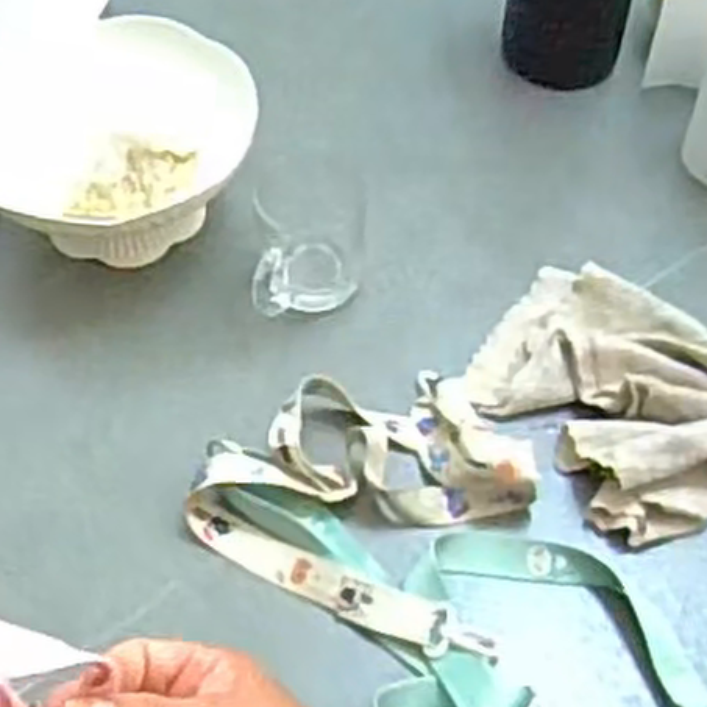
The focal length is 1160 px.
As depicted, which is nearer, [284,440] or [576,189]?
[284,440]

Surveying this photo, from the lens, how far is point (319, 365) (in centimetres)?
76.2

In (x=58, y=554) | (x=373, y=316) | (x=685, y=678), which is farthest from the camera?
(x=373, y=316)

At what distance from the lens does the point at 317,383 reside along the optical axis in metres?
0.718

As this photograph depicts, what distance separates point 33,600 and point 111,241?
0.229 metres

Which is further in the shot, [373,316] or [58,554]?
[373,316]

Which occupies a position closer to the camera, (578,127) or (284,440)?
(284,440)

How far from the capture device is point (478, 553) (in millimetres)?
670

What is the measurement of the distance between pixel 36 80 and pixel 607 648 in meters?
0.545

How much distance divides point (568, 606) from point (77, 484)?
0.303 m

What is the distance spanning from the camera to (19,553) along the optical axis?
0.700 metres

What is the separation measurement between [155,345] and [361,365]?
136 mm

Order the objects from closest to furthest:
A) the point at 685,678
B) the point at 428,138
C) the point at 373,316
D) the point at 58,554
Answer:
the point at 685,678
the point at 58,554
the point at 373,316
the point at 428,138

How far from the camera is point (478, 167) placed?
0.860 metres

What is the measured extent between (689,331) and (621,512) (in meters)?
0.136

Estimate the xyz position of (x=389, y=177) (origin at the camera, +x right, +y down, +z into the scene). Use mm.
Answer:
(26, -129, 842)

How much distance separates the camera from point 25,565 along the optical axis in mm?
695

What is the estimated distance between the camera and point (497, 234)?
82.1 centimetres

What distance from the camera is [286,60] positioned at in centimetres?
95.4

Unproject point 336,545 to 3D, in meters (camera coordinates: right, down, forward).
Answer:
(-0.009, 0.111, 0.680)

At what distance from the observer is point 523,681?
2.092ft

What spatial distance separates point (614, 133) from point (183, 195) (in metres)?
0.344

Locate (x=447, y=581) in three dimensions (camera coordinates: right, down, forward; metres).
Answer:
(0.054, 0.129, 0.663)
